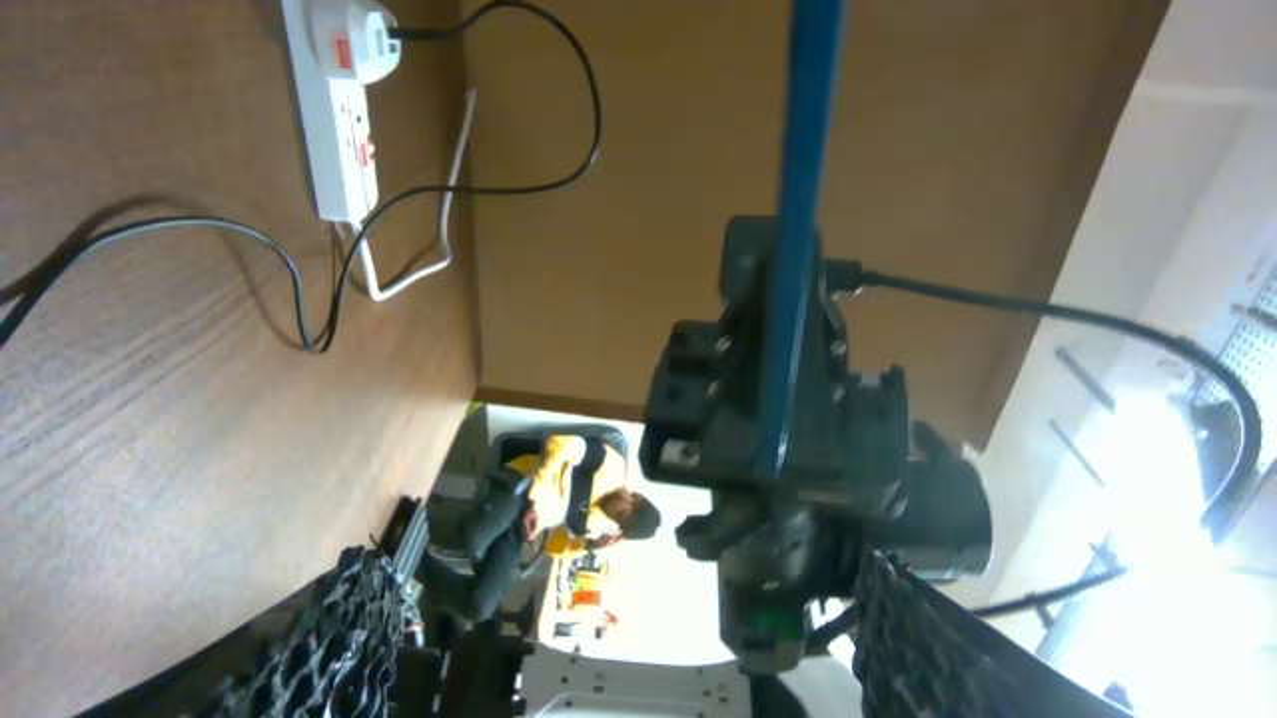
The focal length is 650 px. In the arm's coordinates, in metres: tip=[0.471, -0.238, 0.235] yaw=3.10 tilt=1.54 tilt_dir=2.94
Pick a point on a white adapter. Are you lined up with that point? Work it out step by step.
White adapter: at (344, 48)
Going straight down, the gripper lands: left of the picture
Offset right in the picture ≈ 0.381 m
Offset up in the picture ≈ 0.009 m
Picture right, in the arm's axes = (cos(yaw), sin(yaw)) = (cos(3.10), sin(3.10)) = (-0.999, 0.042)
Picture up, in the arm's axes = (-sin(yaw), cos(yaw)) = (-0.042, -0.999)
Move = offset right × picture right + offset up × picture up = 0.381 × (-0.999, 0.042) + 0.009 × (-0.042, -0.999) = (-0.381, 0.007) m
New position = tip + move = (0.471, -0.238) + (-0.381, 0.007) = (0.090, -0.231) m
Length of the move = √((-0.381)² + 0.007²) = 0.381 m
Lined up (within 0.02 m)? 0.381 ≥ 0.02, so no
